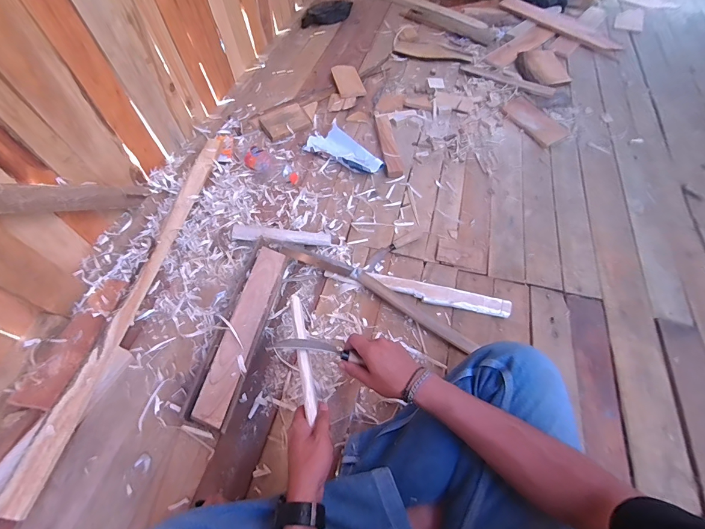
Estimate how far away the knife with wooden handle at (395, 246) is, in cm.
90.8
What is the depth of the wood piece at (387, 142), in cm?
113.0
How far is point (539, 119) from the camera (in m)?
1.22
